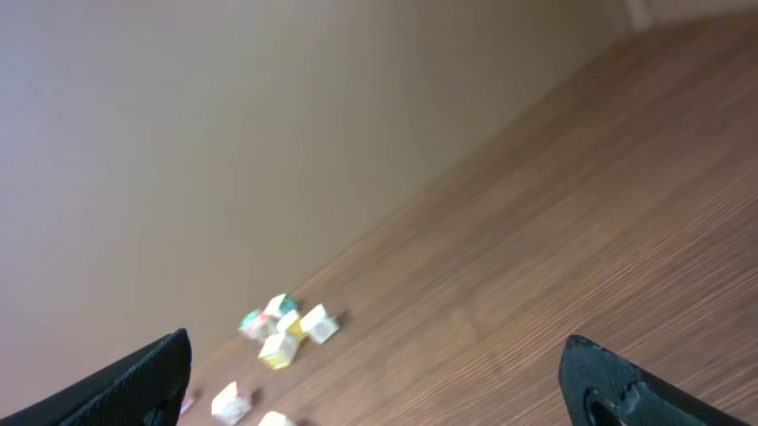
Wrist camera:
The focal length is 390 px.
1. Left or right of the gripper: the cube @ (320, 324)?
Confirmed: left.
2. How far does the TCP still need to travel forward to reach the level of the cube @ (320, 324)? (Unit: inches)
Around 11.7 in forward.
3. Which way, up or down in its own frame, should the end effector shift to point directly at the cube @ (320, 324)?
It's down.
